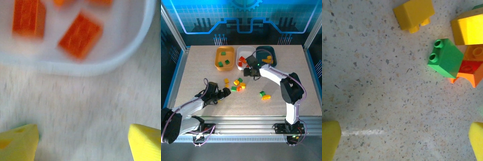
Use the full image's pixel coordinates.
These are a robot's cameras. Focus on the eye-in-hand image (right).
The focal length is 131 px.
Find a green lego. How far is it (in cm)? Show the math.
Location: (446, 57)
Edges: (440, 73), (452, 42)
Apparent size = sqrt((452 - 440)**2 + (73 - 42)**2) = 33 px
Real size ~ 3.6 cm
Depth = focal length * real size / apparent size = 131 * 3.6 / 33 = 14.3 cm
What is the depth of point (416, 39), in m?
0.129
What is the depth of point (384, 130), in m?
0.123
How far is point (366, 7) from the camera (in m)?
0.096
